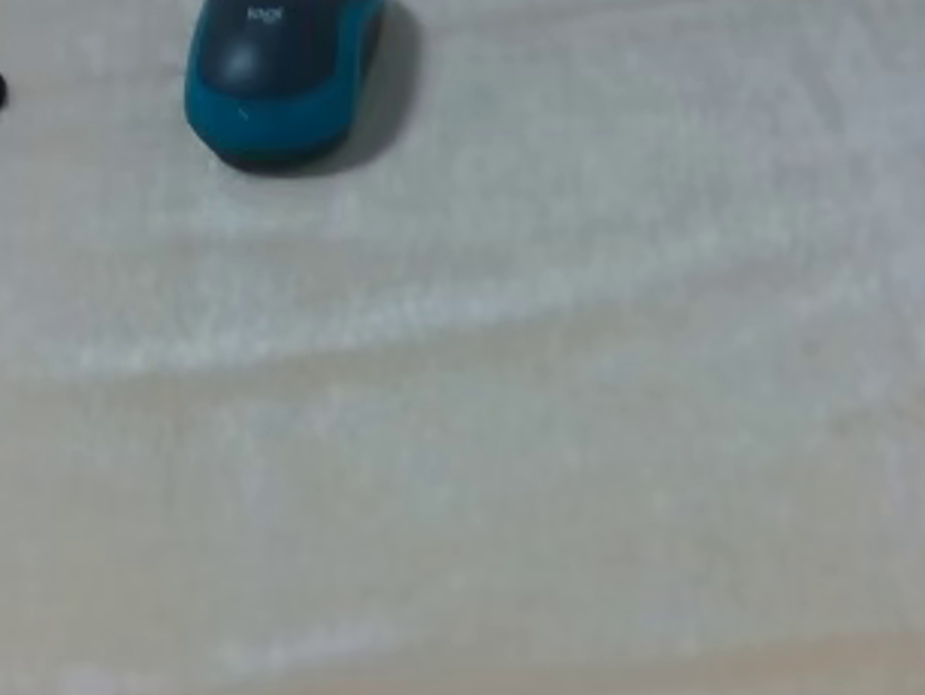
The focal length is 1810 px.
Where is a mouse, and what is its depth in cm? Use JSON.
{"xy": [285, 58], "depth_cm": 54.6}
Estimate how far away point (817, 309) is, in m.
0.504
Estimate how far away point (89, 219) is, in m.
0.558
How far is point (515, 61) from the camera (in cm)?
59.4
